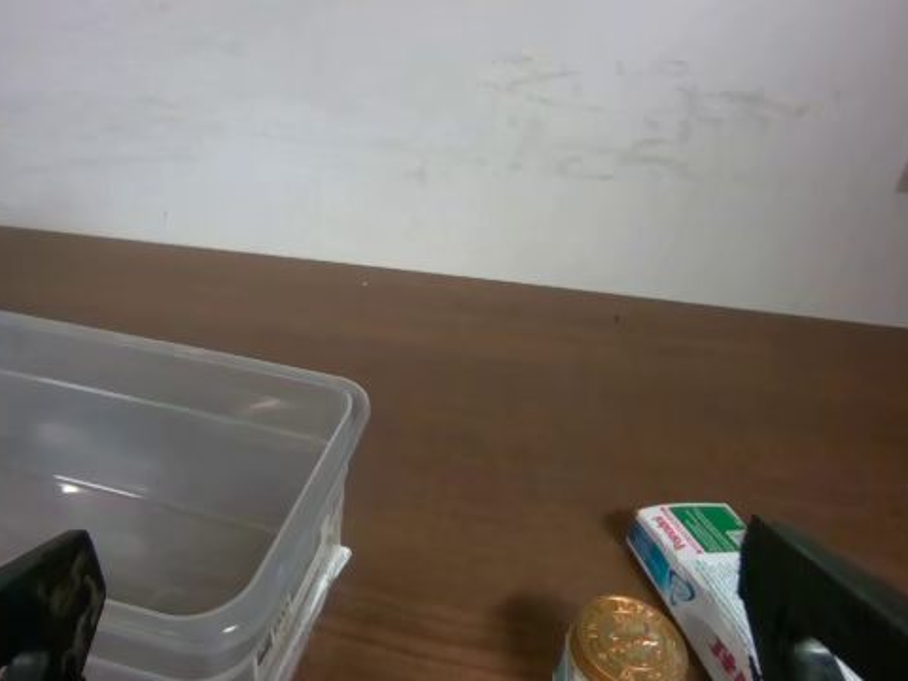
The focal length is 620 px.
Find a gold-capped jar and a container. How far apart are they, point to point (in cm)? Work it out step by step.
Gold-capped jar: pixel (625, 646), depth ≈ 21.9 cm
Container: pixel (163, 445), depth ≈ 30.8 cm
Offset in the image plane ≈ 20.7 cm
Depth offset = 30.8 − 21.9 = 8.9 cm
Total distance = √(offset in the image plane² + depth offset²) = √(20.7² + 8.9²) = 22.5 cm
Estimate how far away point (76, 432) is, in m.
0.318
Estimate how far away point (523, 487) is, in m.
0.366
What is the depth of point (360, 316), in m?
0.544
